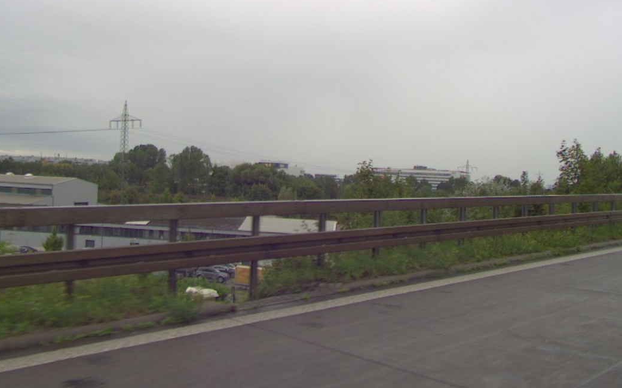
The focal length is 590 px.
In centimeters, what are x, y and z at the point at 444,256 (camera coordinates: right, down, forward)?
(218, 98, 1004)

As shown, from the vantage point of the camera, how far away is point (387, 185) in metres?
24.8

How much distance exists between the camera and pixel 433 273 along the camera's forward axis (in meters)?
9.50

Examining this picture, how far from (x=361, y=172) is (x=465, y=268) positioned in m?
15.1

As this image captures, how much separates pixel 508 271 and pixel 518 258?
1.74m

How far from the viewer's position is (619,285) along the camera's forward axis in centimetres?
887

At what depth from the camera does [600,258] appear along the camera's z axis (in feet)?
38.7

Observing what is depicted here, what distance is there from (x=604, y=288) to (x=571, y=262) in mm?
2920

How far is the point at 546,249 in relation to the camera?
1274 cm

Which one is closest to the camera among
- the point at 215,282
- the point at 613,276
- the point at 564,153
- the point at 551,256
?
the point at 613,276

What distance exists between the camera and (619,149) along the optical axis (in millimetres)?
81392

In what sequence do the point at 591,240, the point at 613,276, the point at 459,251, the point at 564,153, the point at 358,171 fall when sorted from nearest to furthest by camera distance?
the point at 613,276
the point at 459,251
the point at 591,240
the point at 358,171
the point at 564,153

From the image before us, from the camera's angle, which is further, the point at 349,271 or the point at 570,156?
the point at 570,156

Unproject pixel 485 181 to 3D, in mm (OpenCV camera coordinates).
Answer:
(21251, -1494, 75342)

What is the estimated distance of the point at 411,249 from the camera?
1035 cm

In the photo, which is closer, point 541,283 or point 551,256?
point 541,283

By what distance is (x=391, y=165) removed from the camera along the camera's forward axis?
81.5ft

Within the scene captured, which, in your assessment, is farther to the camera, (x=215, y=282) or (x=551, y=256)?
(x=215, y=282)

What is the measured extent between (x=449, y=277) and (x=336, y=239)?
1858mm

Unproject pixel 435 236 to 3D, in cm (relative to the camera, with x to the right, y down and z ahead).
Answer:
(213, 71, 1054)

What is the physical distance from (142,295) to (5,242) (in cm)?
4757

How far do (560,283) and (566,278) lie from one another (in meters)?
0.54

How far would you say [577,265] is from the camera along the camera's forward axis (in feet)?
35.6
